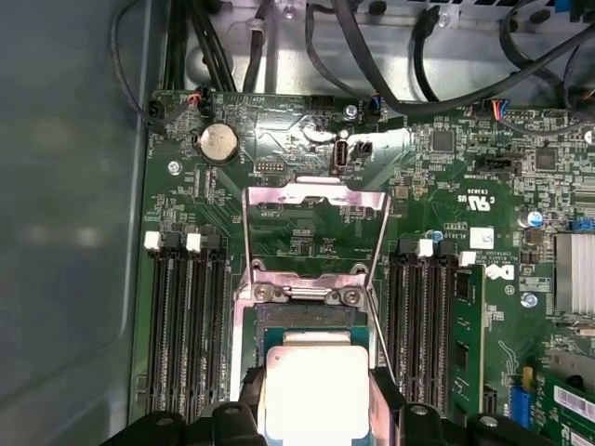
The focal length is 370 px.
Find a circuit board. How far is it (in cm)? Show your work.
Pixel: (463, 180)
Edges: (141, 256), (554, 257)
Size in pixels = √((554 − 141)² + (257 − 256)²) = 413 px
Real size ≈ 22.4 cm
Depth = focal length × real size / size in pixels = 370 × 22.4 / 413 = 20.1 cm
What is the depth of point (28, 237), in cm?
11.6
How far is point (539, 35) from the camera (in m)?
0.22
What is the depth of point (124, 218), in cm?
18.4
